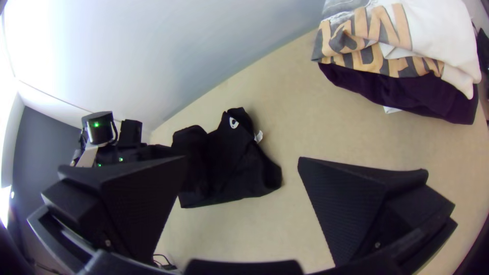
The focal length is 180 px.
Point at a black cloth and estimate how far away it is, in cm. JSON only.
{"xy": [233, 173], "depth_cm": 39.8}
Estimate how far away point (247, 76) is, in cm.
48.7
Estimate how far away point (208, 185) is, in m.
0.427
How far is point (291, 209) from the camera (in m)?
0.295
